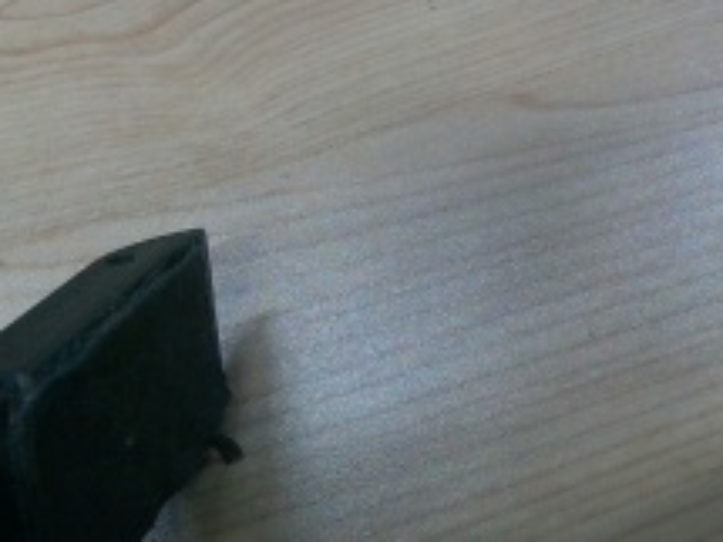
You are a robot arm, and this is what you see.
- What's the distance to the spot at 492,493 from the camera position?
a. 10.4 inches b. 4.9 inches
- b
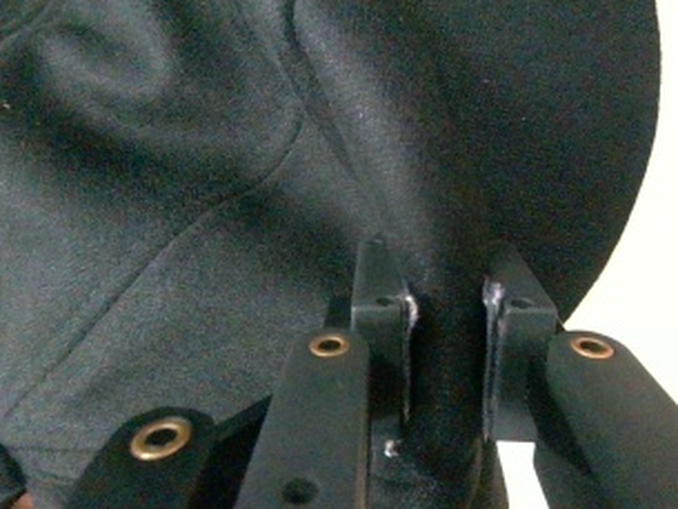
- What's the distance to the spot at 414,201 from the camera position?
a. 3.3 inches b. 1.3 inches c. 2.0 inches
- a
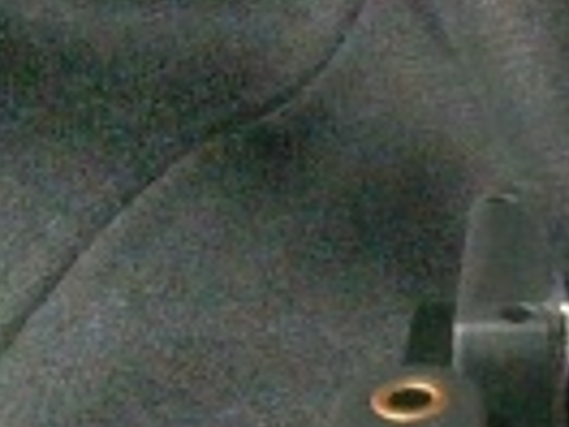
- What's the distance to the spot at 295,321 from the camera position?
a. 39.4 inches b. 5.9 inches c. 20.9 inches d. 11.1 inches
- b
